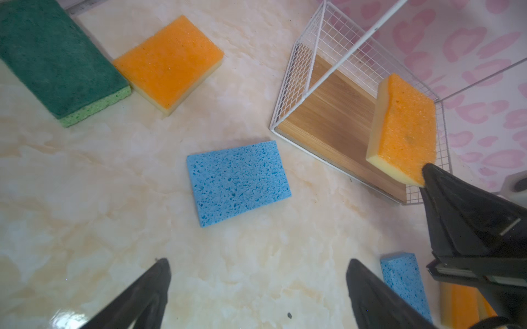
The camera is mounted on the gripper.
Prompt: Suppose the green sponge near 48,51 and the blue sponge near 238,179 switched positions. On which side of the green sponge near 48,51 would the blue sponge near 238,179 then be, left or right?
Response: left

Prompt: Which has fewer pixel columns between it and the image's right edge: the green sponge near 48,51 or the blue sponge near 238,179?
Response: the blue sponge

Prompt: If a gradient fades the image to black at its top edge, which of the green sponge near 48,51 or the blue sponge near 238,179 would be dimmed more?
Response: the green sponge

